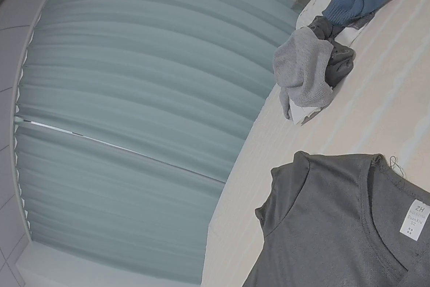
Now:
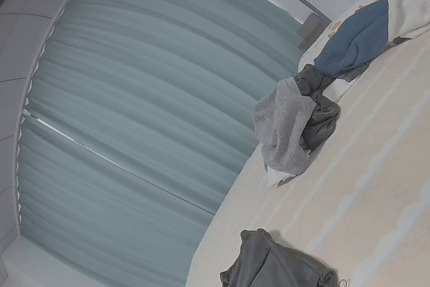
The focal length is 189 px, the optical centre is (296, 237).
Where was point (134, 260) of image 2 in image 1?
[150, 241]
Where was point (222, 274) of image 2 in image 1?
[257, 210]
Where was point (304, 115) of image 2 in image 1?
[325, 55]
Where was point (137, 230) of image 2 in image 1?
[149, 210]
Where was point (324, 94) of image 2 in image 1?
[336, 40]
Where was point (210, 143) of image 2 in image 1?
[213, 112]
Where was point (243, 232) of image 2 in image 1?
[273, 170]
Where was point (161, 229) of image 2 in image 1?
[173, 206]
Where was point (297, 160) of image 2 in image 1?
[323, 92]
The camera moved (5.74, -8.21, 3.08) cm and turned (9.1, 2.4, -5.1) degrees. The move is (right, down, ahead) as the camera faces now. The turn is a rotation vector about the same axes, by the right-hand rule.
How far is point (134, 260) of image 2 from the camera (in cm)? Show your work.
Same point in image 1: (150, 241)
Lens distortion: too large to triangulate
Depth ≈ 176.5 cm
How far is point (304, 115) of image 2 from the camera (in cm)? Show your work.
Same point in image 1: (325, 55)
Lens distortion: too large to triangulate
Depth ≈ 29.4 cm
